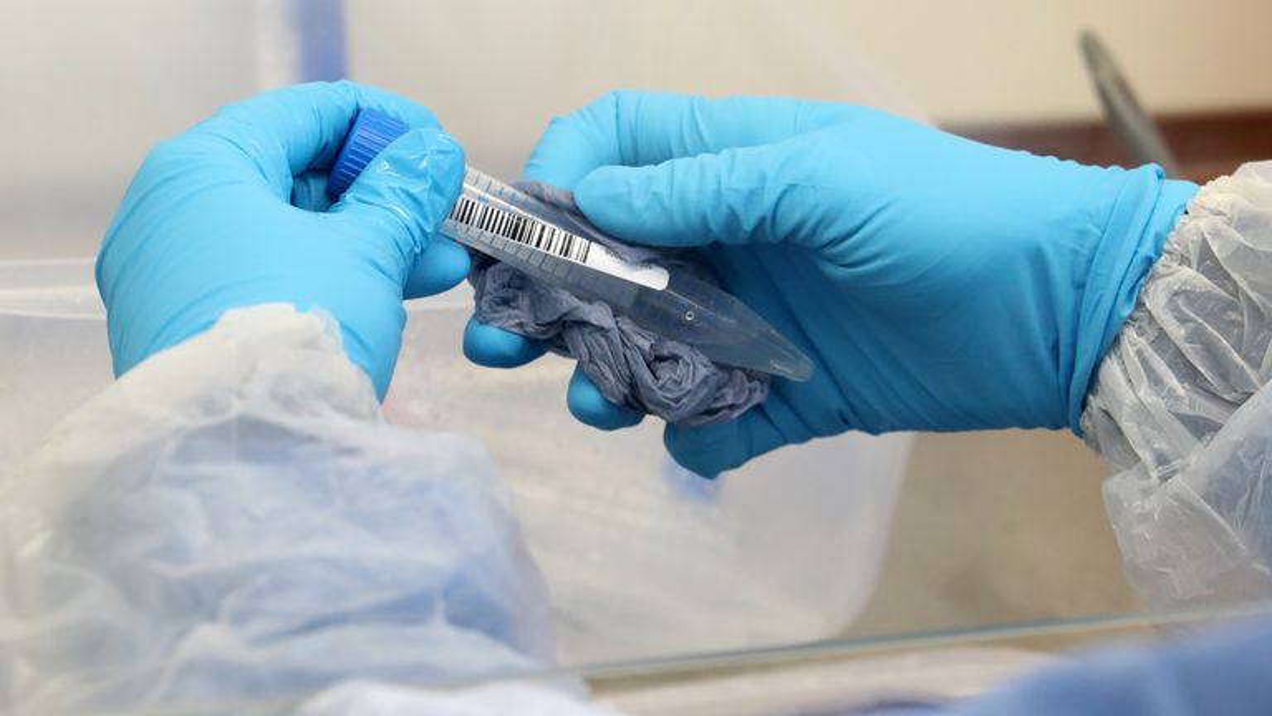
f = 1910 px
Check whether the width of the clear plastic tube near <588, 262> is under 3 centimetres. Yes.
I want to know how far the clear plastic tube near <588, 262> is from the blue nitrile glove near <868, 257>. approx 65 millimetres
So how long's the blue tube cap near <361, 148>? It's 22 millimetres long.
